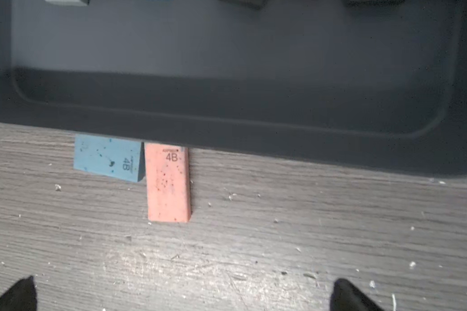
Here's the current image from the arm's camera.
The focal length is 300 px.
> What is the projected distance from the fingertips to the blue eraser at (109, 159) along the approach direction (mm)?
89 mm
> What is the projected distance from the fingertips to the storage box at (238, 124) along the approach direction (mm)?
85 mm
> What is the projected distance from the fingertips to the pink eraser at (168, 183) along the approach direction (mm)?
77 mm
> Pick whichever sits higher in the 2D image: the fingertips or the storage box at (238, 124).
The storage box at (238, 124)
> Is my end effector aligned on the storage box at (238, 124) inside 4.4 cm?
Yes
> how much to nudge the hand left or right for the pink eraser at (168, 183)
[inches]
0.5 in to the left
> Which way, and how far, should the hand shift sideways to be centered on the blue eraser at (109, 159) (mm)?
49 mm to the left
